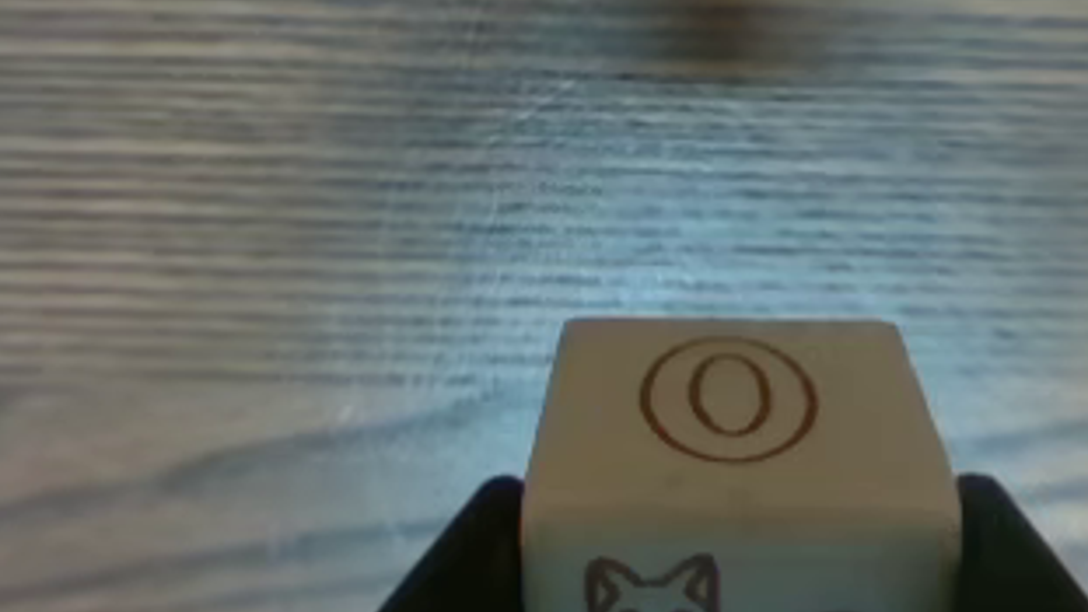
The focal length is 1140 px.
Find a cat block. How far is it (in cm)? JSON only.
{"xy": [739, 526], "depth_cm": 7.8}
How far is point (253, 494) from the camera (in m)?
0.172
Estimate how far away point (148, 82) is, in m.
0.147
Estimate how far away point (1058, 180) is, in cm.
15.1
